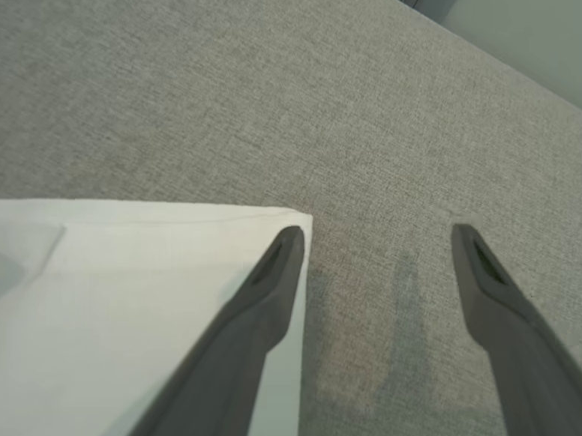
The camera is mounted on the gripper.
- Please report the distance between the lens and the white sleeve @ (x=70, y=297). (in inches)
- The white sleeve @ (x=70, y=297) is at a depth of 5.1 in.
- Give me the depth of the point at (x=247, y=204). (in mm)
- The estimated depth of the point at (x=247, y=204) from the camera is 144 mm.
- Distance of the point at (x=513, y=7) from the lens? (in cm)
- From the viewpoint of this photo, the point at (x=513, y=7) is 38.7 cm away.
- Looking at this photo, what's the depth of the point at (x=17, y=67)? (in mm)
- The distance between the lens and the point at (x=17, y=67) is 147 mm.
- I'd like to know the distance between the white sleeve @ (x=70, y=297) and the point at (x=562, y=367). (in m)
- The segment joining the white sleeve @ (x=70, y=297) and the point at (x=562, y=367) has a length of 0.137 m.
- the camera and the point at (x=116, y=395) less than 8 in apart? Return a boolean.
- true
